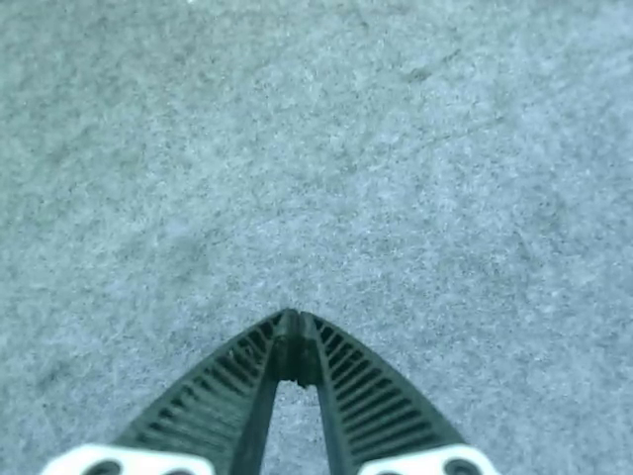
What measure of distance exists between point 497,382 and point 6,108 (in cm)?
26.6

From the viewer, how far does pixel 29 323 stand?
0.641ft

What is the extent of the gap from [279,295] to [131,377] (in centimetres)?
7.0

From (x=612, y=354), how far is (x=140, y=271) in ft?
0.661

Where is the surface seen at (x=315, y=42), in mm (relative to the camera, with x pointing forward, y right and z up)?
(227, -7, 99)

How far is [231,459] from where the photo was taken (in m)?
0.077

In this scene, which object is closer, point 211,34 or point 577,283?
point 577,283

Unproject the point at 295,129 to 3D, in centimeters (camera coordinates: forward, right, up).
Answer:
(21.5, -1.6, 5.2)

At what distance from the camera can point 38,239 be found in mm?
206

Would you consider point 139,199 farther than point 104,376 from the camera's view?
Yes

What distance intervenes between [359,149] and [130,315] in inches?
4.98

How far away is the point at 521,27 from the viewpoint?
0.224 metres

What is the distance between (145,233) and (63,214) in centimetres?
4.1

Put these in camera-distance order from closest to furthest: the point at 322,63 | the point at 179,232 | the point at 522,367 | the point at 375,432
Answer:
the point at 375,432, the point at 522,367, the point at 179,232, the point at 322,63

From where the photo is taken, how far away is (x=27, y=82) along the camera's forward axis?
0.752 feet

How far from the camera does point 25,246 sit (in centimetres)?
20.5

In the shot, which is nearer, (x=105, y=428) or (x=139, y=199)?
(x=105, y=428)

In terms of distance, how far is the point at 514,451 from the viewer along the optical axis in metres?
0.173

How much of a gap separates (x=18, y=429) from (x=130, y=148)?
13.1 cm

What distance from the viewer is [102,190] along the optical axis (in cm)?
21.1

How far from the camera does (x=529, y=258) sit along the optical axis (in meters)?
0.192

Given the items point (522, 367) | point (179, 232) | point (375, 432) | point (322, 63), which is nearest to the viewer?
point (375, 432)

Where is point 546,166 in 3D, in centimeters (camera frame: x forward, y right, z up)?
(20.3, 9.9, 3.2)
